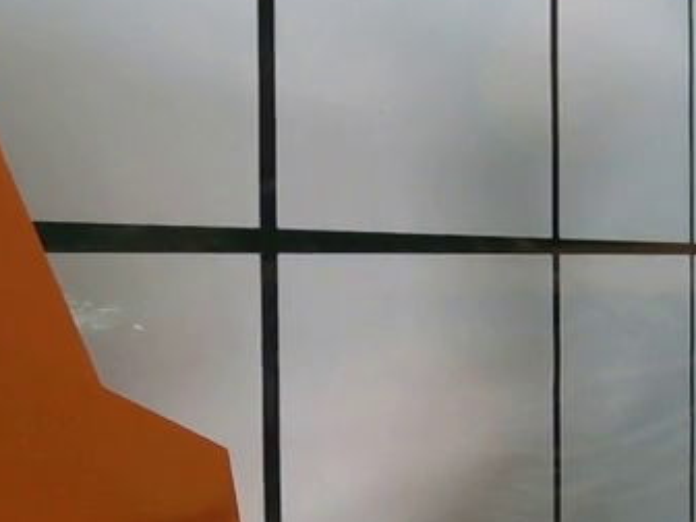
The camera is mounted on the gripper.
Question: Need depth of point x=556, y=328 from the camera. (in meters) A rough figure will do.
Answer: 0.21 m

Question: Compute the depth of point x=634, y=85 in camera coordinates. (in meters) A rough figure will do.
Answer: 0.25 m

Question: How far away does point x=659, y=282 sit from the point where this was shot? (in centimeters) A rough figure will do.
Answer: 26 cm

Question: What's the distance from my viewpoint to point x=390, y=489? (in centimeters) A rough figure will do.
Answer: 16 cm

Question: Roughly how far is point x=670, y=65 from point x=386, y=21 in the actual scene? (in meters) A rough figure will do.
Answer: 0.15 m

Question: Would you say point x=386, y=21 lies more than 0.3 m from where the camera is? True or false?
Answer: false

